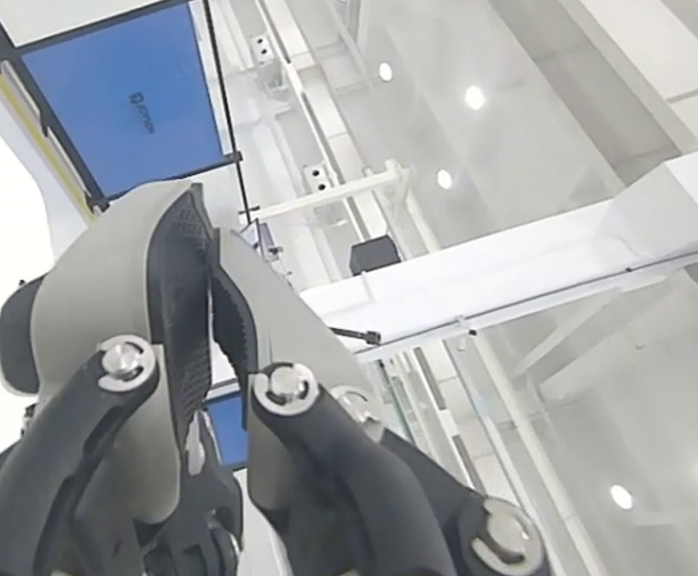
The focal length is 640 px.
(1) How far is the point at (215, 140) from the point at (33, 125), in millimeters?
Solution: 1087mm
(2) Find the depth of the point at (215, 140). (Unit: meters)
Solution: 3.554m
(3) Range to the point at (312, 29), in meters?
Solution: 6.090m
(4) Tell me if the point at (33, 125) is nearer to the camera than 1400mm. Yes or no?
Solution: no
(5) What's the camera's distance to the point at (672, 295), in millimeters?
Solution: 4000mm
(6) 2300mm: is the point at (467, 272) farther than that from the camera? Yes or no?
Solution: yes
